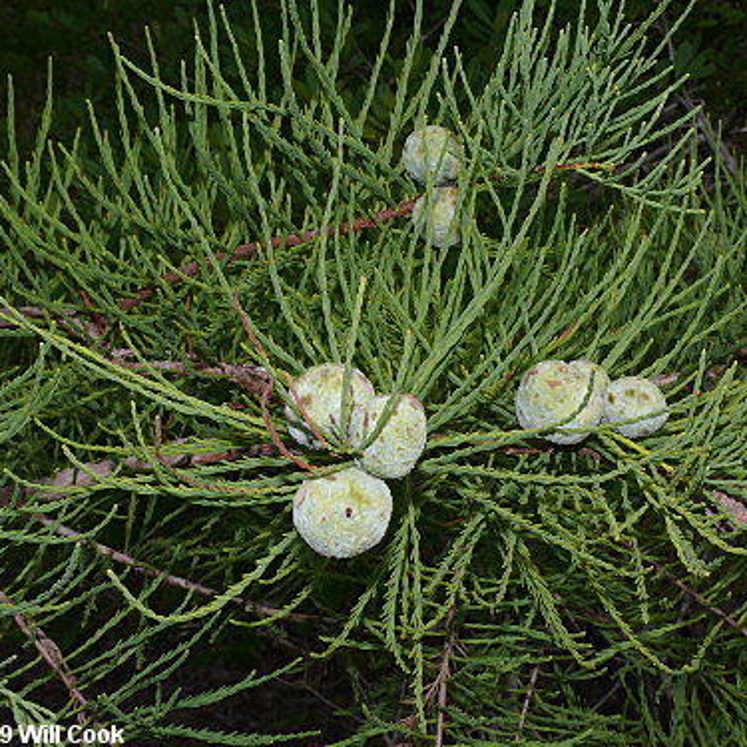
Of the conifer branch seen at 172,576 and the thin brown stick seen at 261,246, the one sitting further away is the conifer branch.
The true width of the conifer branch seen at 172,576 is 0.4cm.
